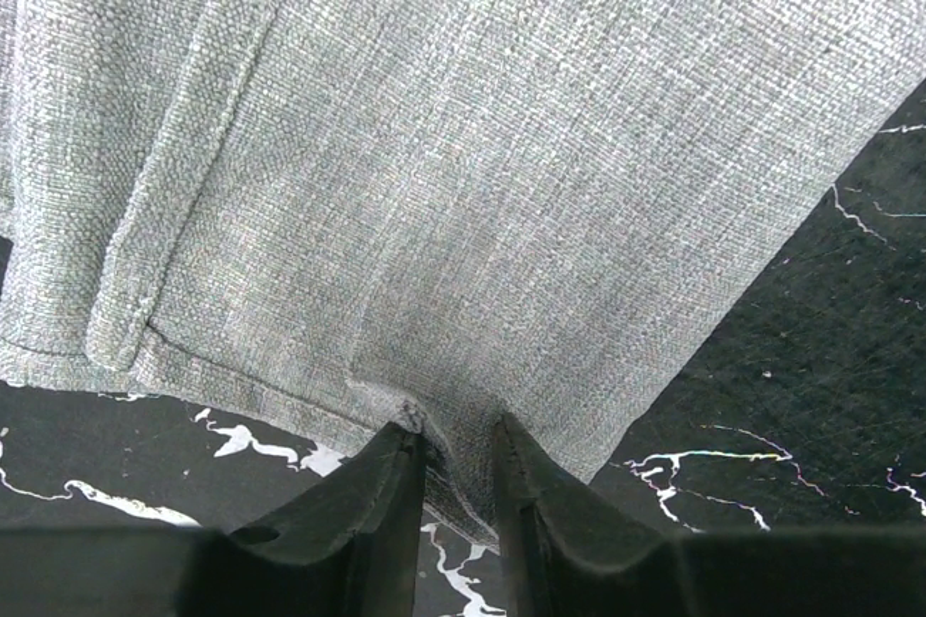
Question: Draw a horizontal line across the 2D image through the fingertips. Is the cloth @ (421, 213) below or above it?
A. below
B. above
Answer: B.

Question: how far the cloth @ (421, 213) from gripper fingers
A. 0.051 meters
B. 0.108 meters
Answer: A.

